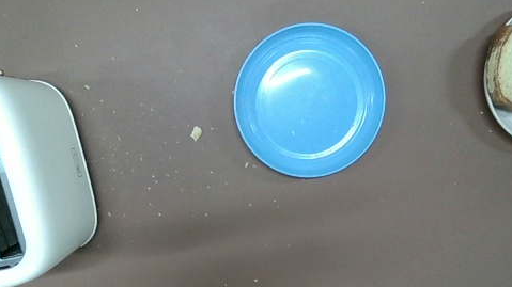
Prompt: Could you tell me how far apart the toaster at [4, 128] and the blue plate at [311, 91] really are? Answer in cm. Number only.
Response: 36.4

